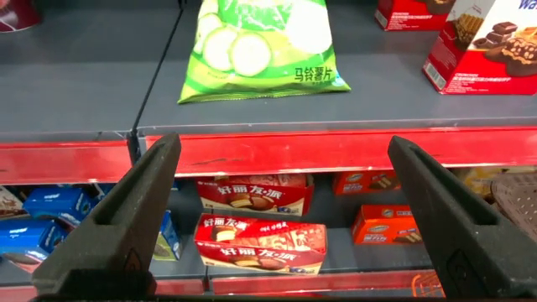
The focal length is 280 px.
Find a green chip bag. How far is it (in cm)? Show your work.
Location: (260, 46)
Endpoints: (193, 51), (331, 43)
Size in pixels = sqrt((331 - 193)^2 + (51 - 43)^2) = 138 px
Actual size: about 13.2 cm
Depth = focal length * actual size / size in pixels = 280 * 13.2 / 138 = 26.8 cm
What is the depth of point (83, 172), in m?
0.266
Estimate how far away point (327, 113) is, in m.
0.270
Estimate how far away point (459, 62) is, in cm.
26.1
